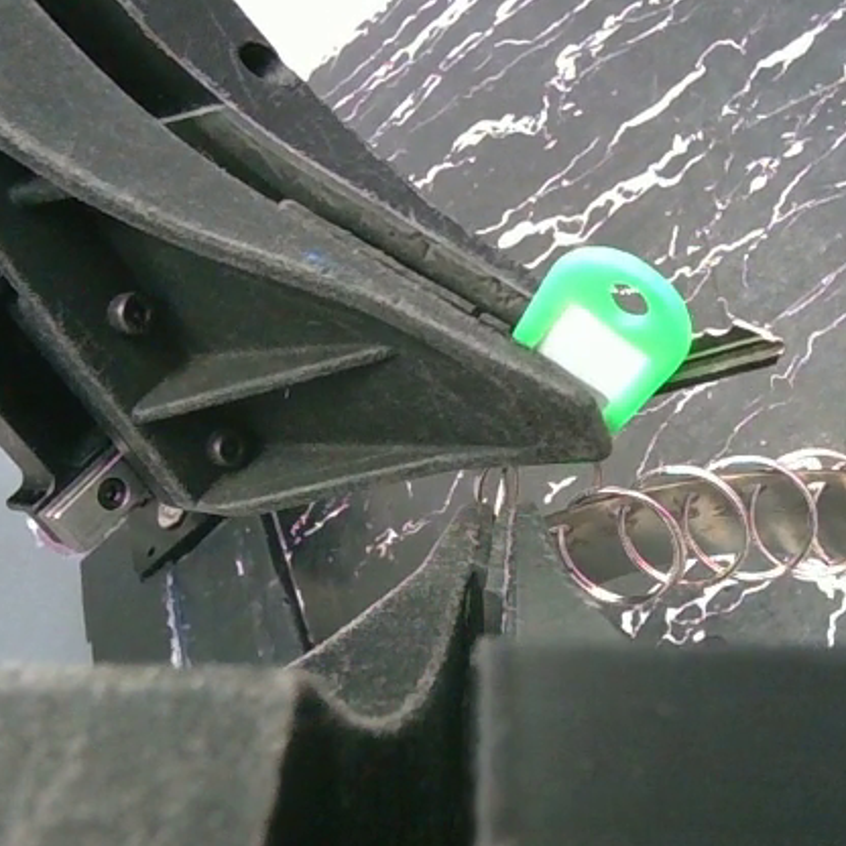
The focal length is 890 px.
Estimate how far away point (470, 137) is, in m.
0.536
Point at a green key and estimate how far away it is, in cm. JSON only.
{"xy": [602, 320], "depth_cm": 12.0}
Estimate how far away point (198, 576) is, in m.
0.460
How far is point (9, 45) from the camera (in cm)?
11.7
